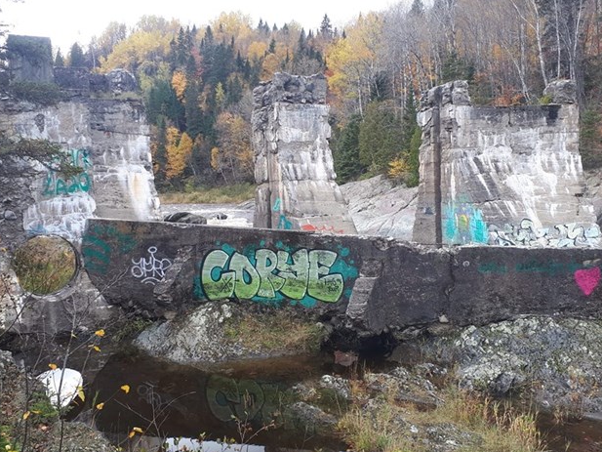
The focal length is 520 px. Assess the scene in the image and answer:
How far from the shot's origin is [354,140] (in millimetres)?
31635

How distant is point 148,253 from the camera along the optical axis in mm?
8139

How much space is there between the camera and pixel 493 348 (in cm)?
710

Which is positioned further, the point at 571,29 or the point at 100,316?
the point at 571,29

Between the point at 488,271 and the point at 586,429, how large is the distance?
95.3 inches

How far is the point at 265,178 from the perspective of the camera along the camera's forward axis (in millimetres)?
10609

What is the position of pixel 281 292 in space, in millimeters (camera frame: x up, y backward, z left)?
(-1018, -7886, 299)

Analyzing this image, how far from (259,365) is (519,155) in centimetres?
773

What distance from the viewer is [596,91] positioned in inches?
1072

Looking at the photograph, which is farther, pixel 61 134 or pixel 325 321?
pixel 61 134

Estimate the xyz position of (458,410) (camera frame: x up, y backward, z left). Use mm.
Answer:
(-2059, -5713, -1752)

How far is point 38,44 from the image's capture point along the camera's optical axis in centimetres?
931

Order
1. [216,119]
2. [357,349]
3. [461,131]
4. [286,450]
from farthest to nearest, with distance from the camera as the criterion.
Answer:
[216,119]
[461,131]
[357,349]
[286,450]

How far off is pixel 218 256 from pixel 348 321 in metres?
2.23

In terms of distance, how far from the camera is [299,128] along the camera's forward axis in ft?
33.3

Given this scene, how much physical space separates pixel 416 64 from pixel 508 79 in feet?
23.0

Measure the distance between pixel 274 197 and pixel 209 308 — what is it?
3.12 m

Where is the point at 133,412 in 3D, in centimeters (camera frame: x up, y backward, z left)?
(-217, -594, 195)

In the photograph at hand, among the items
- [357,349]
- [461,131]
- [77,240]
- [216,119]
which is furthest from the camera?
[216,119]

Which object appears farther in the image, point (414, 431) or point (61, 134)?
point (61, 134)

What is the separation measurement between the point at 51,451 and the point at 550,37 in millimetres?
33146

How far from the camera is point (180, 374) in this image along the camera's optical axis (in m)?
7.01

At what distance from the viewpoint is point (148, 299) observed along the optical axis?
8.17 m
